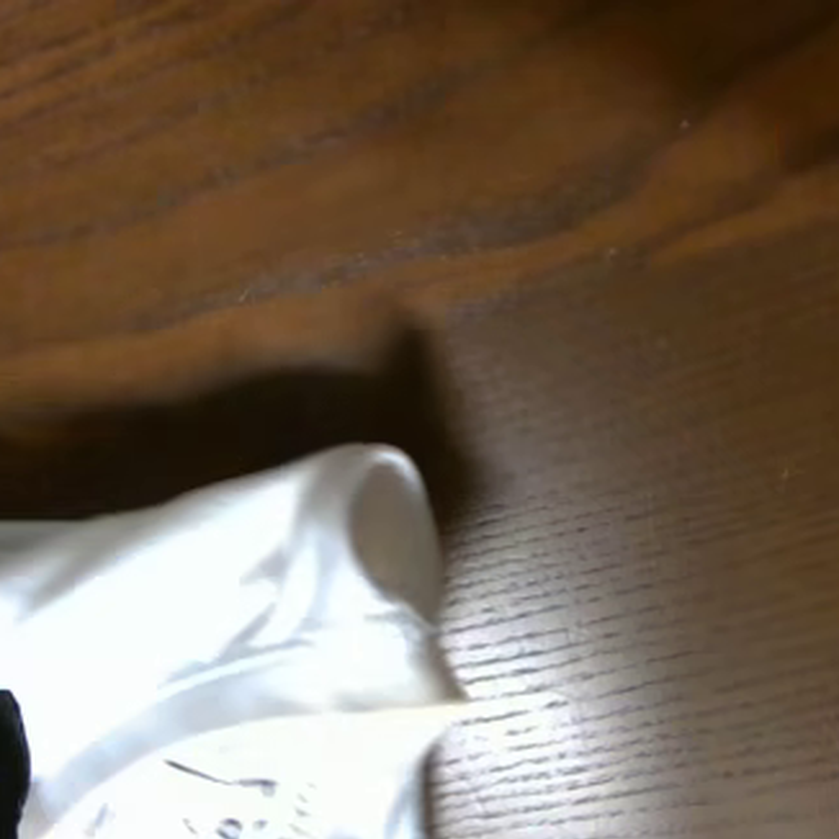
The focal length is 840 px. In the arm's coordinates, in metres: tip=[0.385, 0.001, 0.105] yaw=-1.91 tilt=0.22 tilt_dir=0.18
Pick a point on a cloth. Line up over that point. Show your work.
Cloth: pixel (202, 631)
Where the gripper would land: (491, 491)
Gap right in the picture: about -0.059 m
Gap up in the picture: about -0.022 m
Picture right, in the arm's axes = (cos(yaw), sin(yaw)) = (cos(-1.91), sin(-1.91)) = (-0.333, -0.943)
Picture up, in the arm's axes = (-sin(yaw), cos(yaw)) = (0.943, -0.333)
Move = gap right * picture right + gap up * picture up = -0.059 * (-0.333, -0.943) + (-0.022) * (0.943, -0.333) = (-0.001, 0.063) m
New position = tip + move = (0.385, 0.001) + (-0.001, 0.063) = (0.384, 0.064) m
Length of the move = sqrt((-0.001)^2 + 0.063^2) = 0.063 m
Lined up before the move (within 0.02 m)? 0.063 >= 0.02, so no
